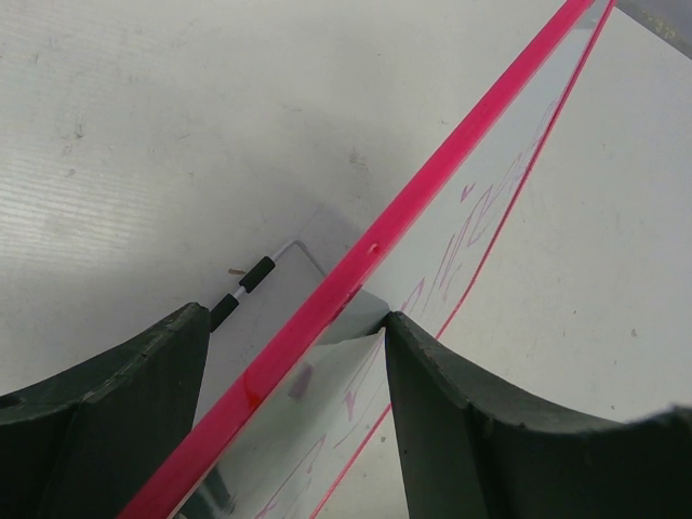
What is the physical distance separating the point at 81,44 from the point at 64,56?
0.013 meters

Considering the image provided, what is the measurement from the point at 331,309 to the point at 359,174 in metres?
0.284

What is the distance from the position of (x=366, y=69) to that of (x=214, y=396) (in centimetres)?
26.9

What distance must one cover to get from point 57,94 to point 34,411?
24.7 cm

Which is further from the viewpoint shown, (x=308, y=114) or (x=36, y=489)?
(x=308, y=114)

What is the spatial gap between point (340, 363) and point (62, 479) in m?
0.079

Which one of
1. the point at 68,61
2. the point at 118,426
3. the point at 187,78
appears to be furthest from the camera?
the point at 187,78

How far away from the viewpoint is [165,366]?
10.9 cm

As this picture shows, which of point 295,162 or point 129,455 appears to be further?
point 295,162

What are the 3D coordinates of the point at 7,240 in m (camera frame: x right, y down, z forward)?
(-0.182, -0.010, 0.236)

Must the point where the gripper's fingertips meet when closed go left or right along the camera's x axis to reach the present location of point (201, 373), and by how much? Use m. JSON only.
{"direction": "left", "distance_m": 0.027}

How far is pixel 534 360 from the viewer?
492 millimetres

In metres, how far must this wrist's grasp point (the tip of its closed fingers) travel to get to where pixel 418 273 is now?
0.042

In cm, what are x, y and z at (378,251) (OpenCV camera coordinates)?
(0.7, -0.2, 10.0)

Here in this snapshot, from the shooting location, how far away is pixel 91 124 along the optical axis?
26.0 cm

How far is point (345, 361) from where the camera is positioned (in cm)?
13.6

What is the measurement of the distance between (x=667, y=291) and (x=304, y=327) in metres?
0.714

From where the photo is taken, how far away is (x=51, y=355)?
24.7cm

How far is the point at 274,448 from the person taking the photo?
12.3 cm

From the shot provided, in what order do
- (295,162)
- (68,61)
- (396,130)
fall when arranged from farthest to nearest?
(396,130) → (295,162) → (68,61)

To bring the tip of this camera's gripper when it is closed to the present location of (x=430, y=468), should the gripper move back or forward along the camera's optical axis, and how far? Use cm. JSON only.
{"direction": "back", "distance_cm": 5.6}

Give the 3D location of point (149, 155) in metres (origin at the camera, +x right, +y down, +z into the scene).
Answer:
(-0.120, -0.064, 0.278)

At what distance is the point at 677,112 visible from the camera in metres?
0.671

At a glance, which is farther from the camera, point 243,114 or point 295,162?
point 295,162

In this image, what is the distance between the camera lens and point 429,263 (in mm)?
158

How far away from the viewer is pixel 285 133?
33.1 cm

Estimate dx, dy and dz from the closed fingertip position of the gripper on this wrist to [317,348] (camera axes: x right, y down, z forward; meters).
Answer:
(0.010, 0.002, -0.040)
